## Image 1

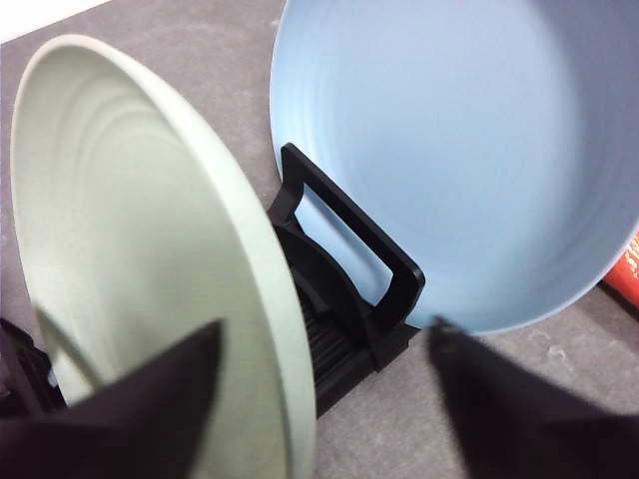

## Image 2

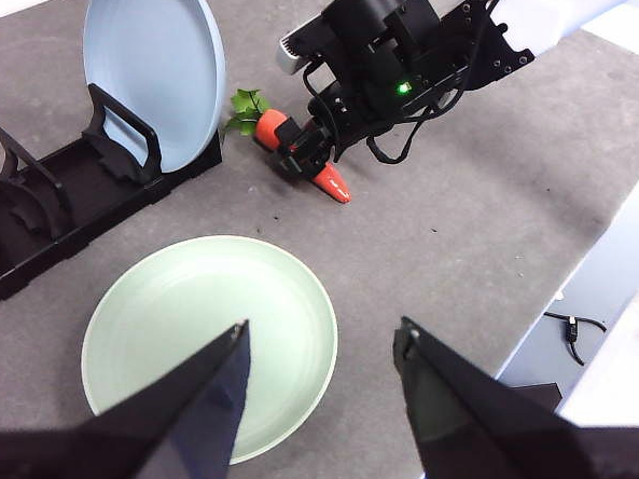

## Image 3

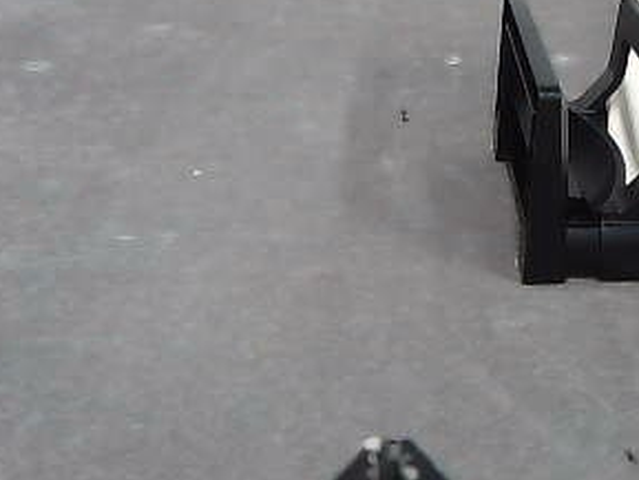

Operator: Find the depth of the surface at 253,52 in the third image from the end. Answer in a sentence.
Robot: The depth of the surface at 253,52 in the third image from the end is 0.406 m.
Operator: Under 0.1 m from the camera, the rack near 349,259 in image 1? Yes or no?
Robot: No
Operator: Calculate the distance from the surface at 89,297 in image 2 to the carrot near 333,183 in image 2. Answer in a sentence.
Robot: The distance from the surface at 89,297 in image 2 to the carrot near 333,183 in image 2 is 0.264 m.
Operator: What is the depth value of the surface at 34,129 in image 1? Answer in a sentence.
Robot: Looking through the camera, the surface at 34,129 in image 1 is about 0.186 m away.
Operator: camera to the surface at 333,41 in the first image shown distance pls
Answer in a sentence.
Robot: The camera sees the surface at 333,41 in the first image shown at a depth of 0.250 m.
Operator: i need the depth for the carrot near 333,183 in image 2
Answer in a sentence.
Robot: The z-distance from the camera to the carrot near 333,183 in image 2 is 0.528 m.
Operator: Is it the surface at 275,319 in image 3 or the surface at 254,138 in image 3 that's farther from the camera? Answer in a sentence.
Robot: Comparing how far the surface at 275,319 in image 3 and the surface at 254,138 in image 3 are from the camera, the farther is the surface at 254,138 in image 3.
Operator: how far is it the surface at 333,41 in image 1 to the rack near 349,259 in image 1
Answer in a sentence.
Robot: Taking depth into account, the surface at 333,41 in image 1 and the rack near 349,259 in image 1 are 0.123 m apart.
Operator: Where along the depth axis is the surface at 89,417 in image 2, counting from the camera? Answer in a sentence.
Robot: Seen from the camera, the surface at 89,417 in image 2 lies at a depth of 0.385 m.
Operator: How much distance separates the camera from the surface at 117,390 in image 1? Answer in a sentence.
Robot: In camera coordinates, the surface at 117,390 in image 1 has a depth of 0.089 m.
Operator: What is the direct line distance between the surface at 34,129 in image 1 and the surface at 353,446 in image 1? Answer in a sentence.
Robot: Measured point to point, the surface at 34,129 in image 1 and the surface at 353,446 in image 1 are 0.216 m apart.
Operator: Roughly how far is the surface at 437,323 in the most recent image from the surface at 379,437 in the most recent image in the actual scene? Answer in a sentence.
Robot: The distance of the surface at 437,323 in the most recent image from the surface at 379,437 in the most recent image is about 0.063 m.
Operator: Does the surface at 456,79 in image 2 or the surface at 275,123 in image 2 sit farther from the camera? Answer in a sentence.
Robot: Between the surface at 456,79 in image 2 and the surface at 275,123 in image 2, the one lying at greater depth is the surface at 275,123 in image 2.
